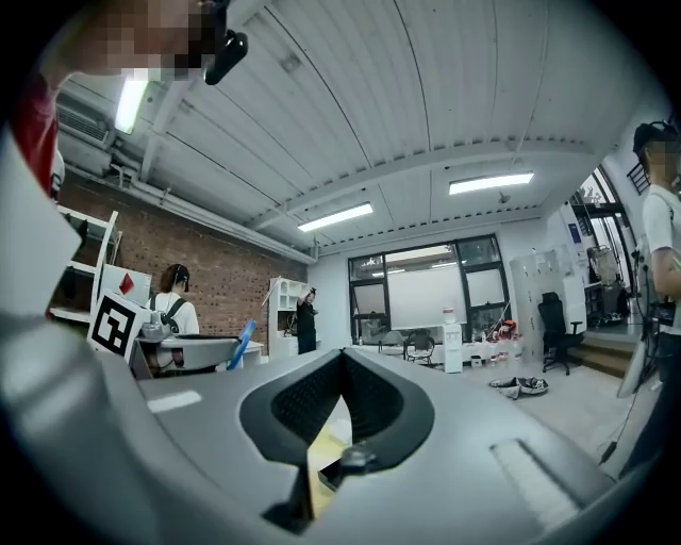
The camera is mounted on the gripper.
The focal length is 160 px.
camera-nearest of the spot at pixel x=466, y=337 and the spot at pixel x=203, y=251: the spot at pixel x=203, y=251
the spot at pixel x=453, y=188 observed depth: 1.53 m
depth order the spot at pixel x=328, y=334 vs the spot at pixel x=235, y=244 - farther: the spot at pixel x=328, y=334
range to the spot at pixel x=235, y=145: 1.25 m
